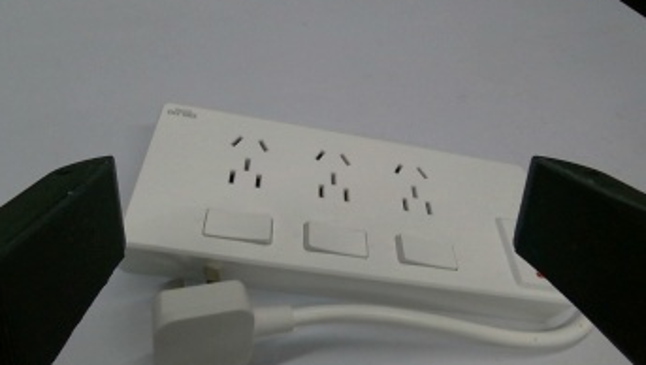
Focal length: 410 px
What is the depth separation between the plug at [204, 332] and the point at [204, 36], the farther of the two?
Just about 0.146 m.
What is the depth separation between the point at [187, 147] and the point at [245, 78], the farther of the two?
Just about 0.078 m.
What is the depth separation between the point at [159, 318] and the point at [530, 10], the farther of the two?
Just about 0.333 m.
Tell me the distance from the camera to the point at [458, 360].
Depth: 0.197 m.
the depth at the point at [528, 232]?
Approximately 0.096 m.
